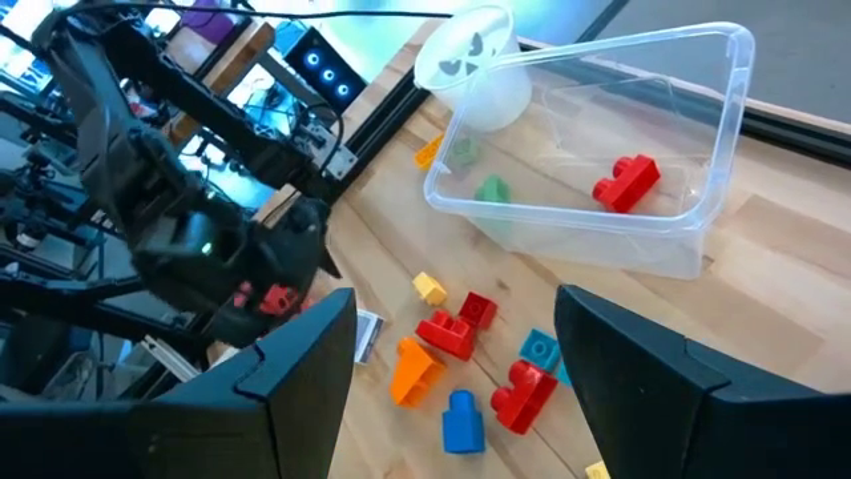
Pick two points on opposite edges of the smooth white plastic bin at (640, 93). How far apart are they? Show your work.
Real span ~ 24.9 cm
Edge pixels: (567, 258), (601, 40)
Span in pixels = sqrt((601 - 567)**2 + (258 - 40)**2) = 221 px
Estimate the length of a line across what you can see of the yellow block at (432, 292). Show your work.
Real span ~ 4.6 cm
Edge pixels: (416, 276), (442, 303)
Span in pixels = sqrt((442 - 416)**2 + (303 - 276)**2) = 37 px
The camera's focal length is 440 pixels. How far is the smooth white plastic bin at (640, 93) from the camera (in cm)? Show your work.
Depth = focal length * real span / span in pixels = 440 * 24.9 / 221 = 49.6 cm
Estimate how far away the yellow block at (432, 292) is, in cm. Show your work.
Depth = focal length * real span / span in pixels = 440 * 4.6 / 37 = 54.7 cm
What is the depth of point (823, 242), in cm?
36.0
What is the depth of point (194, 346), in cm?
76.2
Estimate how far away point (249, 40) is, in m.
1.489
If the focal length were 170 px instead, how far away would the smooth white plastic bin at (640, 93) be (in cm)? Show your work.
Depth = focal length * real span / span in pixels = 170 * 24.9 / 221 = 19.2 cm
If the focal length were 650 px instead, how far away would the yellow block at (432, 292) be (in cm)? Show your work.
Depth = focal length * real span / span in pixels = 650 * 4.6 / 37 = 80.8 cm
